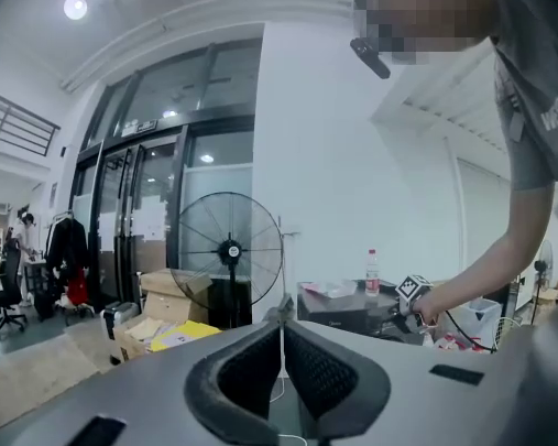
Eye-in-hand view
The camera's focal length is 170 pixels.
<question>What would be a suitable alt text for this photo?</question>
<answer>A dark gripper faces a white-walled workspace while a person reaches down toward a table on the right.</answer>
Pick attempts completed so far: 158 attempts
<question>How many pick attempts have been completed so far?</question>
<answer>158 attempts</answer>
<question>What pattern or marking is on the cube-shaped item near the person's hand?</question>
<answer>It has a black-and-white marker pattern on its faces.</answer>
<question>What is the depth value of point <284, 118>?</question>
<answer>About 1.47 metres</answer>
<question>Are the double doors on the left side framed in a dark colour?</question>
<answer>Yes, the glass double doors have dark frames.</answer>
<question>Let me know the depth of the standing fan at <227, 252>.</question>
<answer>About 1.06 metres</answer>
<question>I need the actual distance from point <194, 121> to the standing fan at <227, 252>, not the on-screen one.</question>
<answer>About 1.71 metres</answer>
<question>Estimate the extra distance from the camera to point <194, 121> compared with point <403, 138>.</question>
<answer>About 0.30 metres</answer>
